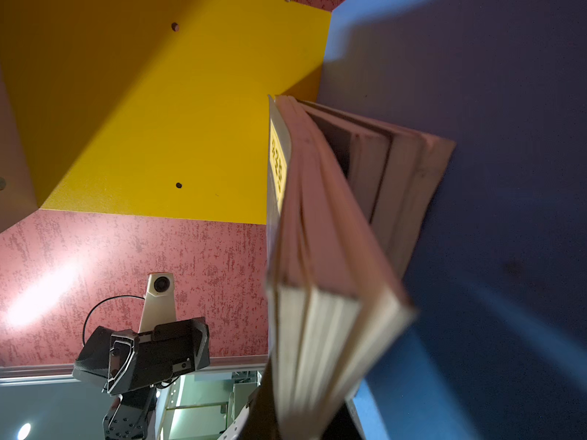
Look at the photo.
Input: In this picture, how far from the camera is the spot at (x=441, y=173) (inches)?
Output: Approximately 3.4 in.
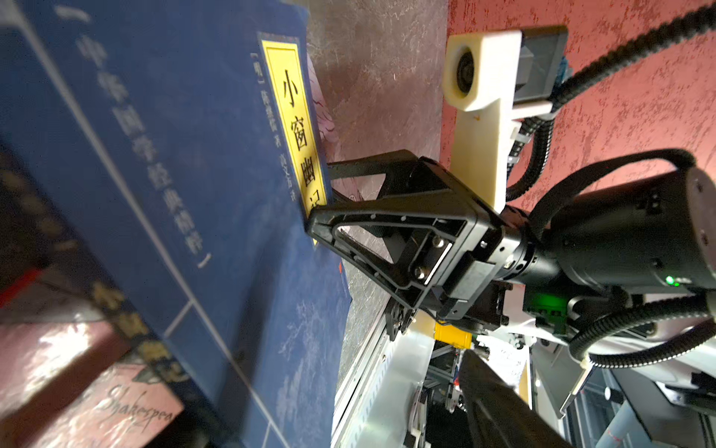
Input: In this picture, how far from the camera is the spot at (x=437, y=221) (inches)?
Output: Approximately 5.0 in.
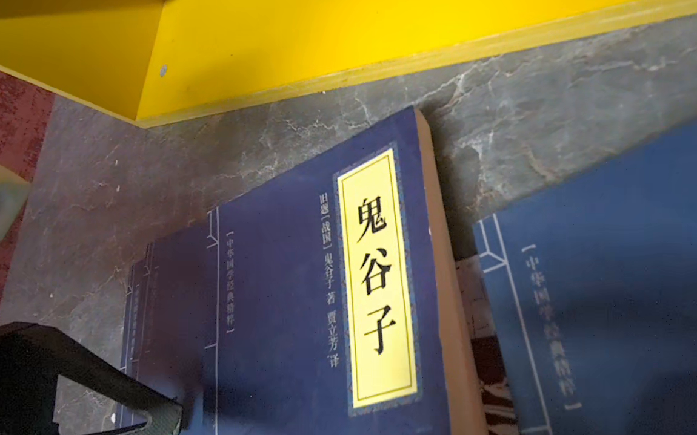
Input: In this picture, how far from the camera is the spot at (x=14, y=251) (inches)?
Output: Approximately 22.2 in.
